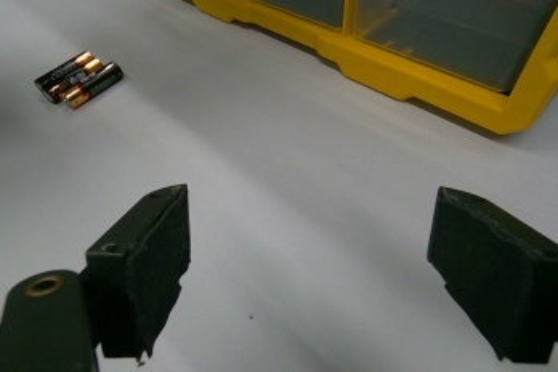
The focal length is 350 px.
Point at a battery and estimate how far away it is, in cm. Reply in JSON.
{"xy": [87, 88], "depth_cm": 26.7}
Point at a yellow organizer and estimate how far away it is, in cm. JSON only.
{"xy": [472, 48], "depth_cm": 20.5}
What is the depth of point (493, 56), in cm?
19.9
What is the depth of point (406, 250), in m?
0.168
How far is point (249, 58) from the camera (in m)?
0.294
